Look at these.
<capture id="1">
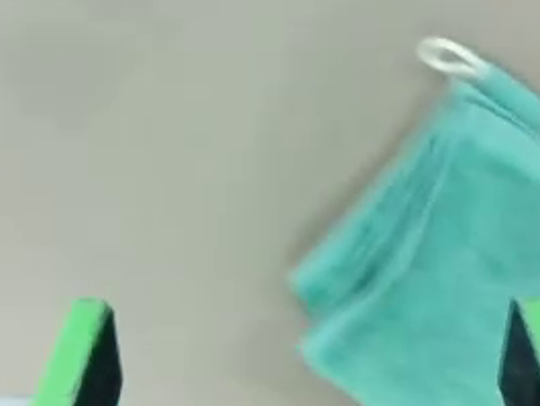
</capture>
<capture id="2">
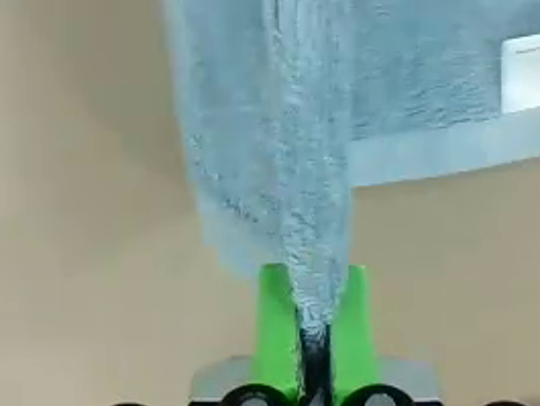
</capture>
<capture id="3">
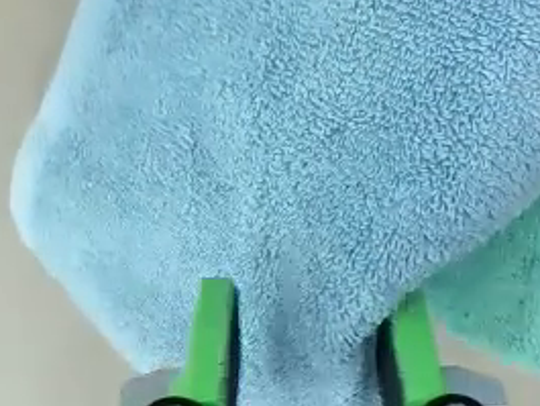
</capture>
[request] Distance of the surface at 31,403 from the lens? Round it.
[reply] 41 cm
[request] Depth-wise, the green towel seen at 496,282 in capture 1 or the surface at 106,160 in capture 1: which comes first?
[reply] The green towel seen at 496,282 in capture 1
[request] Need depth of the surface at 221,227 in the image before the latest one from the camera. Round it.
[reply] 28 cm
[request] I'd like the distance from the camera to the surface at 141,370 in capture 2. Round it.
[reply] 30 cm
